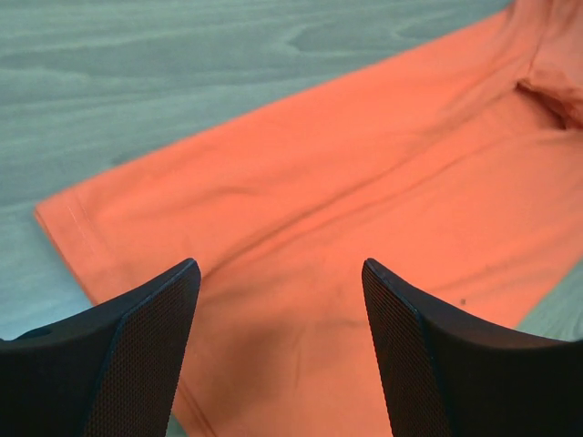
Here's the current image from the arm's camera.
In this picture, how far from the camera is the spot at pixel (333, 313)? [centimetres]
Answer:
The spot at pixel (333, 313) appears at a camera distance of 21.1 cm.
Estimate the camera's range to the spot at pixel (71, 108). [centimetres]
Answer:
The distance between the lens and the spot at pixel (71, 108) is 20.2 cm.
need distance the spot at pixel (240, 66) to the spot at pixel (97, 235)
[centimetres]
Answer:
Going straight from the spot at pixel (240, 66) to the spot at pixel (97, 235) covers 14.7 cm.
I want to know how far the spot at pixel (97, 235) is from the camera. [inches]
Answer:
The z-distance from the camera to the spot at pixel (97, 235) is 7.3 in.
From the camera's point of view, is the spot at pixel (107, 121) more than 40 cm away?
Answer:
nope
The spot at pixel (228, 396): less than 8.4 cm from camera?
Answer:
nope
